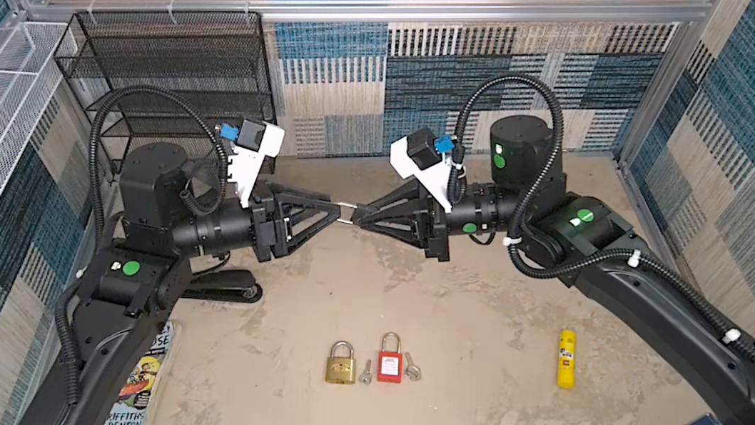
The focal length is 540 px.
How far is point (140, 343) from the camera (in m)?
0.489
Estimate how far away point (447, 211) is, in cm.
59.7
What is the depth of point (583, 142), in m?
1.272
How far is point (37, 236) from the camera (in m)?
0.991
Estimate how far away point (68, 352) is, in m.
0.453
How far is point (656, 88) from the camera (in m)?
1.117
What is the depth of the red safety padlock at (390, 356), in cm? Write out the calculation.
Endpoints: (390, 330), (390, 383)
Actual size ≈ 9.3 cm
Apparent size = 383 − 330 = 53 px
Depth = focal length × actual size ÷ apparent size = 540 × 9.3 ÷ 53 = 94.8 cm
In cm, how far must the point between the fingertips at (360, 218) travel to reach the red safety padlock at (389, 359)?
35.7
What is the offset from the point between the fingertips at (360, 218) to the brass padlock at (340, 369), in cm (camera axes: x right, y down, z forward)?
-2.8, 25.4, 25.7
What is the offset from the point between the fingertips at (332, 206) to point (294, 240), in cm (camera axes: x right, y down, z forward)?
-4.0, 3.8, -4.1
